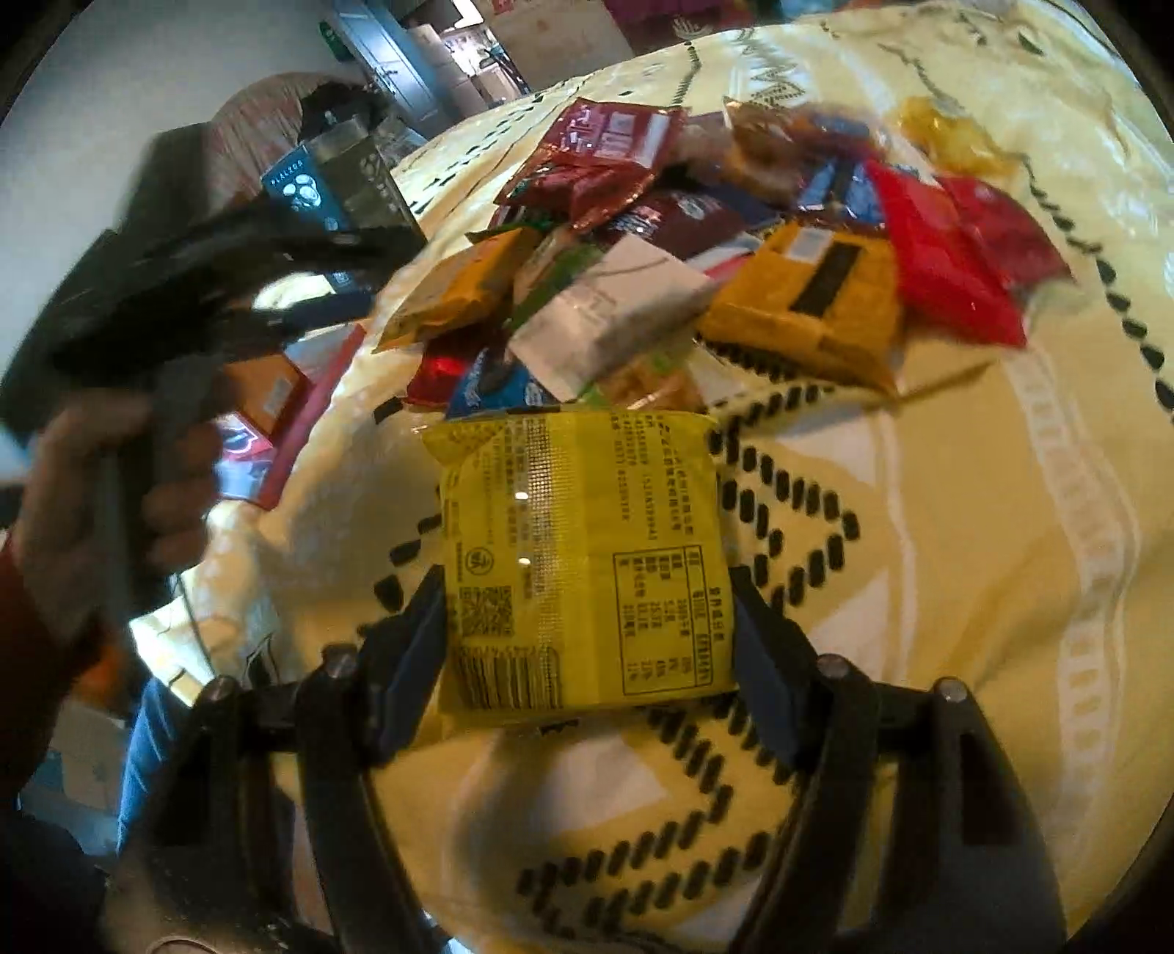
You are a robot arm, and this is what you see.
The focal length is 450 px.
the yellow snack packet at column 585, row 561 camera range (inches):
4.2
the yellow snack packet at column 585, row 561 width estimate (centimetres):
6.9
